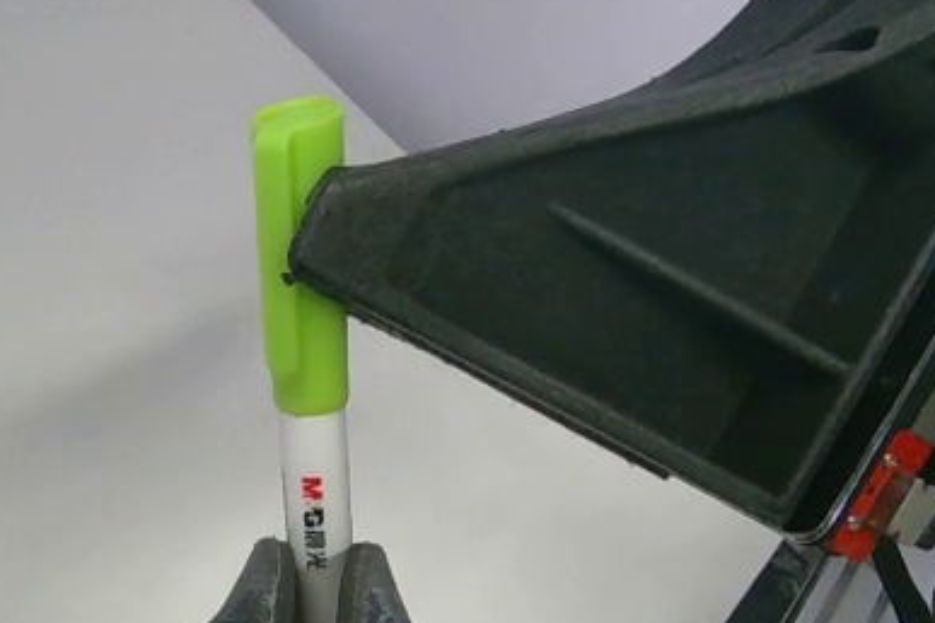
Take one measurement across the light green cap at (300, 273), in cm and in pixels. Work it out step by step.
Real size ≈ 4.1 cm
Endpoints: (299, 100), (302, 414)
Apparent size = √((302 − 299)² + (414 − 100)²) = 314 px
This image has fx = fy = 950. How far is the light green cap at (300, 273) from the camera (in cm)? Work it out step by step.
Depth = focal length × real size ÷ apparent size = 950 × 4.1 ÷ 314 = 12.4 cm
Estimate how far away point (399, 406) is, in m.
0.54
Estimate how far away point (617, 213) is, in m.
0.13
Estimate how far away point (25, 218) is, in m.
0.50
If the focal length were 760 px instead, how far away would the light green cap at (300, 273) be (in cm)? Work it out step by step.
Depth = focal length × real size ÷ apparent size = 760 × 4.1 ÷ 314 = 9.9 cm
